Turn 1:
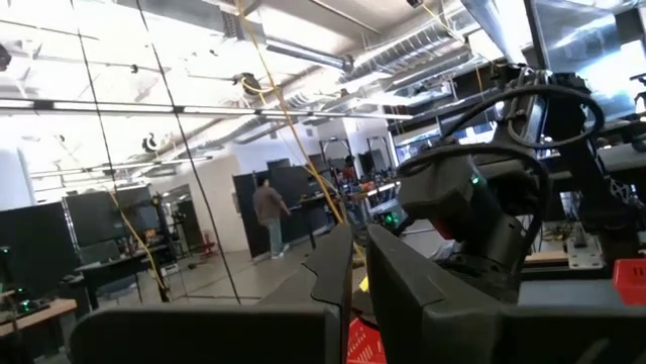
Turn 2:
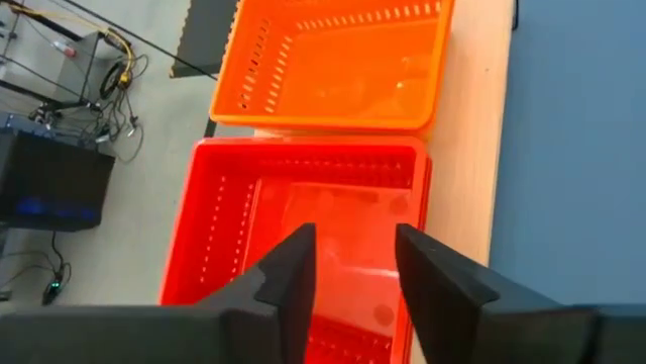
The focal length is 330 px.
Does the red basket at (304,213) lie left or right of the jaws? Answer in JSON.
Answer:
{"result": "left"}
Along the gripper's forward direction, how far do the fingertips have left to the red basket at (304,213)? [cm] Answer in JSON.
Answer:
{"result_cm": 11.1}
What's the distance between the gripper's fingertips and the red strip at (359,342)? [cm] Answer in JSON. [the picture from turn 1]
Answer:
{"result_cm": 35.5}
